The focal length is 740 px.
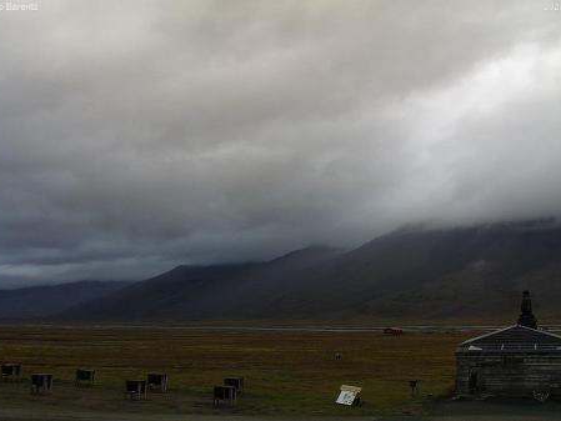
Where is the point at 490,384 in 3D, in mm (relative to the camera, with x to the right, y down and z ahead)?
(13530, 11207, 48259)

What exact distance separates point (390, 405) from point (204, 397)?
11.9m

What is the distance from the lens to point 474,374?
48.6 meters

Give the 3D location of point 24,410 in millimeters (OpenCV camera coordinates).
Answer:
(-13910, 10860, 39834)

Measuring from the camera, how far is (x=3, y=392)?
1841 inches

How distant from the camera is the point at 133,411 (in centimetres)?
4101

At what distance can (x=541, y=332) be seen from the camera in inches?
1920

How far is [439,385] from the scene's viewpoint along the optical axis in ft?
188

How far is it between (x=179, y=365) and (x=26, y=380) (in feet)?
76.6

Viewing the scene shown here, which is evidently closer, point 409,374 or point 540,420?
point 540,420

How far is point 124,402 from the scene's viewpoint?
4432 centimetres

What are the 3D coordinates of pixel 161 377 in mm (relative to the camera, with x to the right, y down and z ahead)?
(-7976, 11249, 49555)

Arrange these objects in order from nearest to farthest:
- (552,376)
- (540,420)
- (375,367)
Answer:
1. (540,420)
2. (552,376)
3. (375,367)

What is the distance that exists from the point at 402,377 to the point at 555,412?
70.5 feet

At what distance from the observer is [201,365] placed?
76.3 meters

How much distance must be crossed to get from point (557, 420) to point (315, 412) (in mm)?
13034

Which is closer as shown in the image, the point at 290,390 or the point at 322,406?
the point at 322,406

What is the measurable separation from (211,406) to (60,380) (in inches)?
636

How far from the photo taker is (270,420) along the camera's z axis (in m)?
38.8

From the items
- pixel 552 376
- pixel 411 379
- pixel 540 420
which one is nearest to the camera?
pixel 540 420

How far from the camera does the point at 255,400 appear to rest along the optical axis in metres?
47.2

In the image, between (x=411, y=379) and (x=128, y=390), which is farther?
(x=411, y=379)

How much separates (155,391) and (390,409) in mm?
15890
